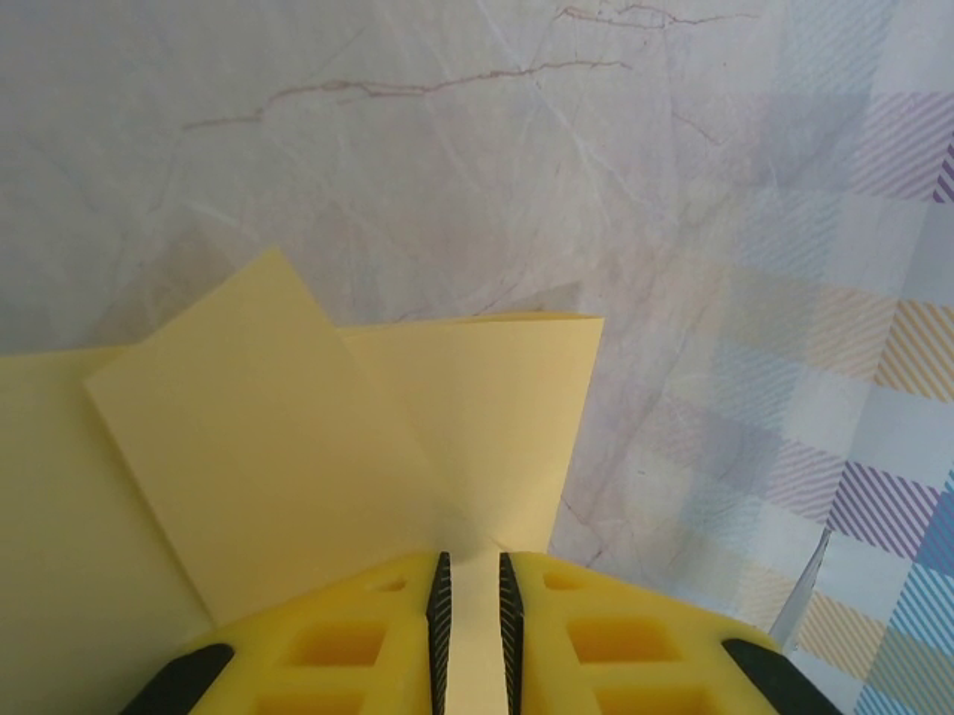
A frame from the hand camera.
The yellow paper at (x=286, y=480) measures 3 cm across.
